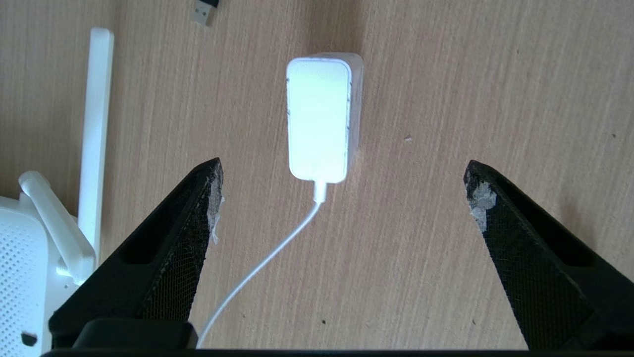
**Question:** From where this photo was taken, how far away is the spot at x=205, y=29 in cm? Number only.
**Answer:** 22.3

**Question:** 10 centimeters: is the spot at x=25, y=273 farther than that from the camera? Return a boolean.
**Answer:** true

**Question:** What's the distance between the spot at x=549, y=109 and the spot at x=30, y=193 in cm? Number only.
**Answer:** 35.3

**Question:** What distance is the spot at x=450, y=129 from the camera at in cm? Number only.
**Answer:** 19.2

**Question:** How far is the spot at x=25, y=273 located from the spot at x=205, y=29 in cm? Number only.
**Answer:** 21.9

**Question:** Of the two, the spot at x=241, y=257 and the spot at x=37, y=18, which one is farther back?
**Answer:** spot at x=37, y=18

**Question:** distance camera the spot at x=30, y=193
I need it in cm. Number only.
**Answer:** 23.8

